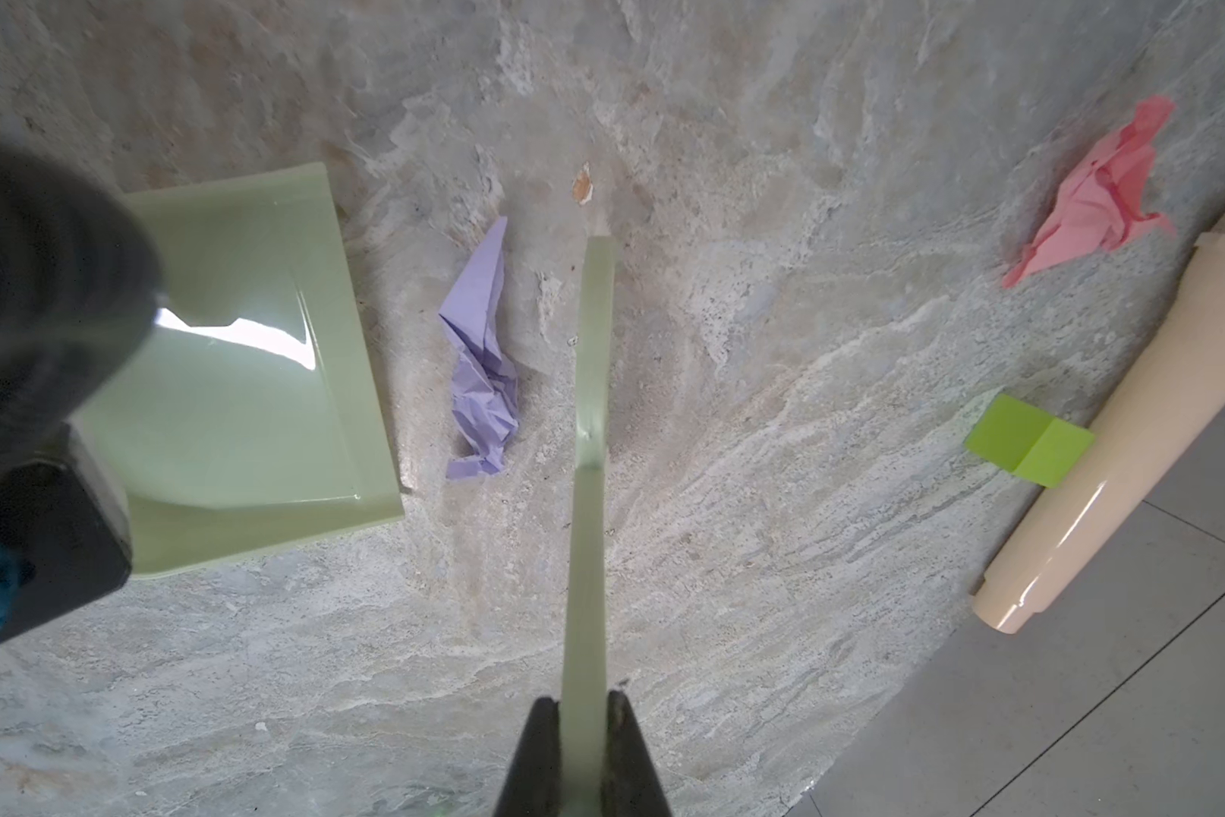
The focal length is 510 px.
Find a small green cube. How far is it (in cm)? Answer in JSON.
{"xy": [1028, 440], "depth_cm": 24.0}
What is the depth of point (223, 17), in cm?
15.4
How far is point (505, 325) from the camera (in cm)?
20.7
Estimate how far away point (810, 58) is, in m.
0.183
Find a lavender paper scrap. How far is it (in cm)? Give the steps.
Pixel: (484, 362)
Opposite edges: (472, 254), (485, 474)
Apparent size = √((485 − 472)² + (474 − 254)²) = 220 px
Physical size ≈ 8.8 cm
Distance from the camera = focal length × physical size ÷ apparent size = 510 × 8.8 ÷ 220 = 20.4 cm
